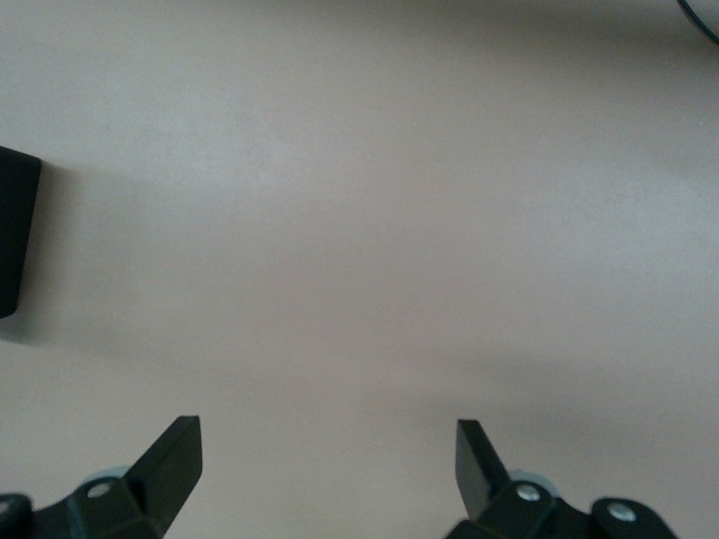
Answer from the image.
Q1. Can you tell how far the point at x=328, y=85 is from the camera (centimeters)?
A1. 56.8cm.

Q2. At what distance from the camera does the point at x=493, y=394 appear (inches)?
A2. 23.3in.

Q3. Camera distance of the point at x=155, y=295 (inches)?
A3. 23.3in.

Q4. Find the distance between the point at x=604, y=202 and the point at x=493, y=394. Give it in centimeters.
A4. 29.6cm.

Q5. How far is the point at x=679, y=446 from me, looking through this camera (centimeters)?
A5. 59.0cm.

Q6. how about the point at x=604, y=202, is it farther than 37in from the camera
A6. No.

